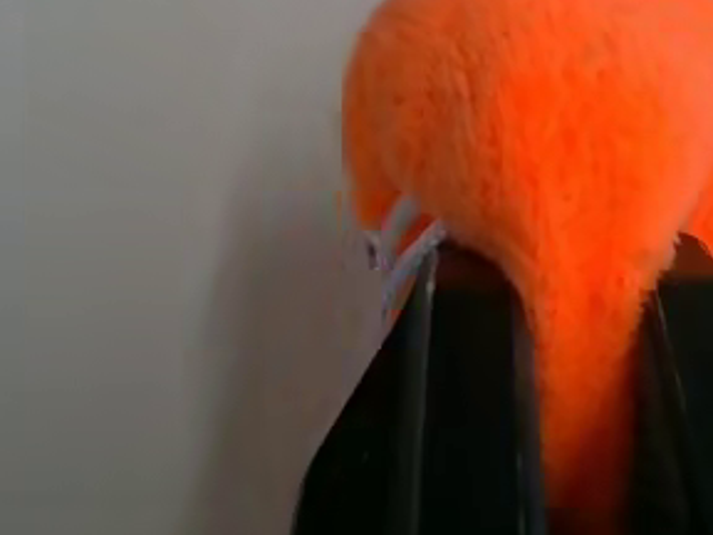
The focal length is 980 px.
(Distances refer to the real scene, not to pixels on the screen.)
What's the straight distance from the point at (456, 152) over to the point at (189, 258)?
97 mm

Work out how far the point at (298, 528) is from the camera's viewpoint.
66 mm

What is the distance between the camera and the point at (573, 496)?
72 mm

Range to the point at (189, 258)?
172 mm

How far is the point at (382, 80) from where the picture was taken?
94 mm

